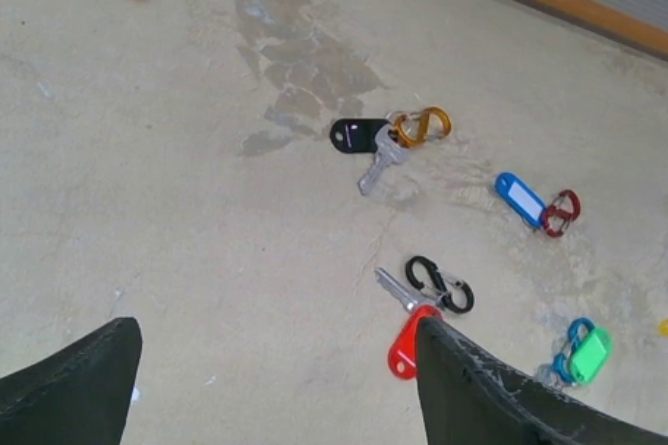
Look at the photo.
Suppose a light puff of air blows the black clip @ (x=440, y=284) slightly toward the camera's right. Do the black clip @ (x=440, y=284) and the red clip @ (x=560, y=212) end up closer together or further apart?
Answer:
closer together
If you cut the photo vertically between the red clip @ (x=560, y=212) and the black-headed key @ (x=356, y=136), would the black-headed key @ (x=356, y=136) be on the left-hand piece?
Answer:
yes
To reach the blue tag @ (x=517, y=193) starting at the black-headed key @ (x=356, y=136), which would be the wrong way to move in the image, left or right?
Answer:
left
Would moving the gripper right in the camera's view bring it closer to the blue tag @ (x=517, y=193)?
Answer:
yes
